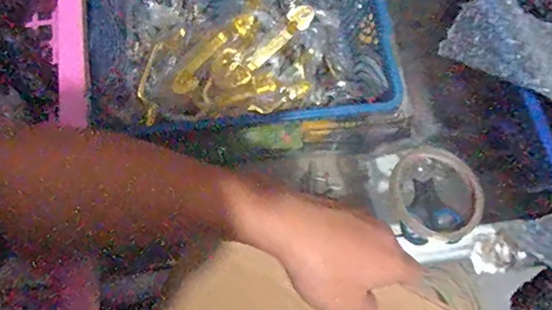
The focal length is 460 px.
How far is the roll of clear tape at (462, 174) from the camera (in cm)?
47.0
